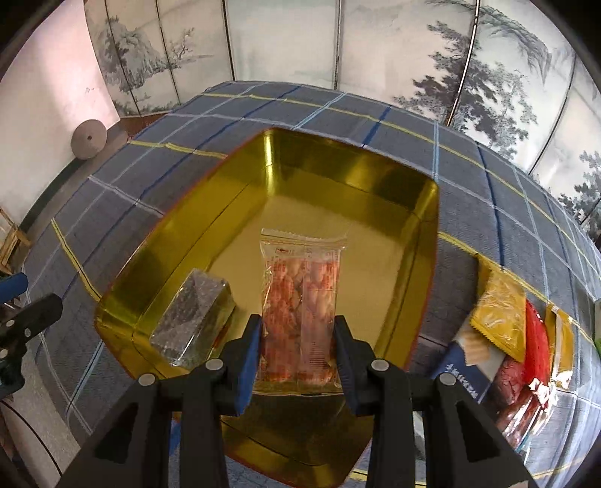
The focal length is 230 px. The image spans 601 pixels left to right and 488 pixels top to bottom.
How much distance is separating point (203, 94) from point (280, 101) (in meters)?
0.233

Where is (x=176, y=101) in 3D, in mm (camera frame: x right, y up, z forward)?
(-763, 1009, 1071)

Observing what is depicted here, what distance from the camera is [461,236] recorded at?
0.197 m

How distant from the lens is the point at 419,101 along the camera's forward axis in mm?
642

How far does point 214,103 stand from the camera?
38.0 cm

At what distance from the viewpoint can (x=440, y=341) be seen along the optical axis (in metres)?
0.145

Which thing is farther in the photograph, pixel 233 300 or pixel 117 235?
pixel 117 235

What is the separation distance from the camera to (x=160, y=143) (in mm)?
301

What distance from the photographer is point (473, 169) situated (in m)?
0.268

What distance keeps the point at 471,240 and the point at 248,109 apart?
15.96 inches

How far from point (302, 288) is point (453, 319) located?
5.30 inches

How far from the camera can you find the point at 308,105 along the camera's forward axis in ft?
1.159

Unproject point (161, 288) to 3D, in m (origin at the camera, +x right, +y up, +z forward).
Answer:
(-0.112, -0.024, 0.167)

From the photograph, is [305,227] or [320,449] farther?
[305,227]

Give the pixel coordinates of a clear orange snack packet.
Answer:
(300,296)

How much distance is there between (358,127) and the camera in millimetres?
307

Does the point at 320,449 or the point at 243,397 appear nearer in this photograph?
the point at 243,397

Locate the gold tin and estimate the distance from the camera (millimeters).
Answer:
(233, 202), 211 millimeters

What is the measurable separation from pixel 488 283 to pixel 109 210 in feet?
1.382
